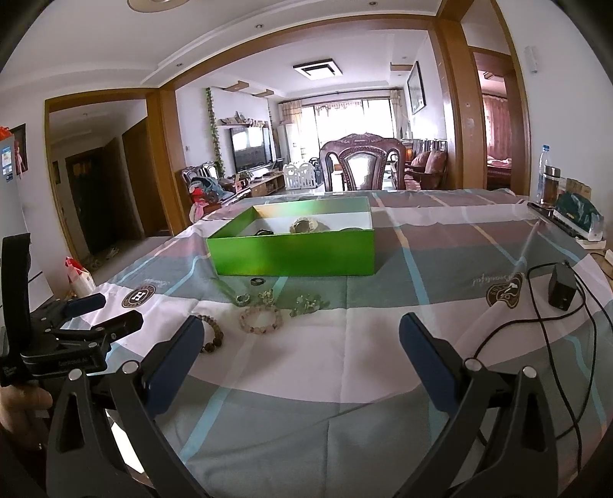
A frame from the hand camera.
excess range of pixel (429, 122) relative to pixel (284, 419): 2.74 m
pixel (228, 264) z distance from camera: 0.39 m
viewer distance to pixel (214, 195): 3.05 m
